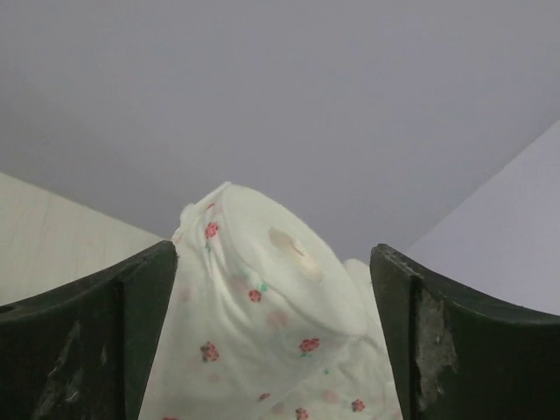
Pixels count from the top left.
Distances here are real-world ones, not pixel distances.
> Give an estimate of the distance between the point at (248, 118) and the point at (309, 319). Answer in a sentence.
As the crow flies, the point at (248, 118) to the point at (309, 319) is 23.1 centimetres.
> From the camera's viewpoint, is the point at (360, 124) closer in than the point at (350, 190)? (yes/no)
yes
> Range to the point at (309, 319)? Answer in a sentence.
Looking through the camera, the point at (309, 319) is about 15.8 centimetres away.
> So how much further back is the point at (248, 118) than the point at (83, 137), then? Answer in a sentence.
The distance from the camera to the point at (248, 118) minus the distance to the point at (83, 137) comes out to 4.6 centimetres.
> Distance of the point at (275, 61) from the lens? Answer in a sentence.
The point at (275, 61) appears at a camera distance of 31.1 centimetres.
